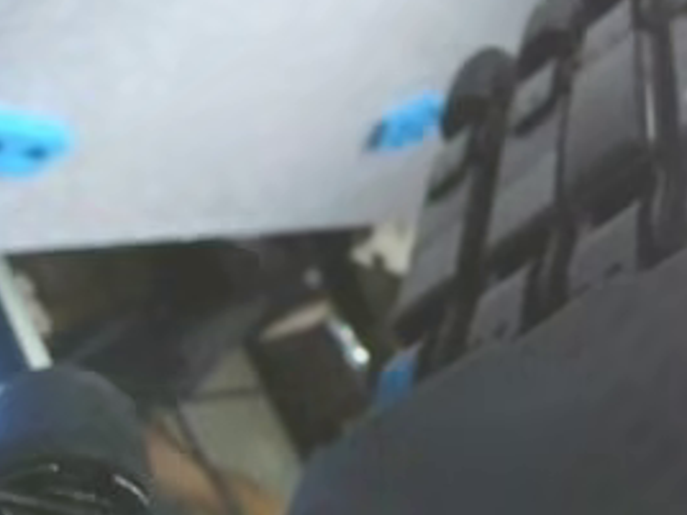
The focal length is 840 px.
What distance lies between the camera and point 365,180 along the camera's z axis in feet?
1.990

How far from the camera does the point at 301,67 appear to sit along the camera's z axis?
1.309ft

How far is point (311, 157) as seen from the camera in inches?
20.19

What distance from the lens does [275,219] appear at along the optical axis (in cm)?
58.5

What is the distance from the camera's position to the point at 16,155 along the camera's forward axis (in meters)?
0.342

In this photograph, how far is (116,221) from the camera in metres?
0.459

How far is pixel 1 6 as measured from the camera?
271 millimetres

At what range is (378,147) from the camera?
557mm
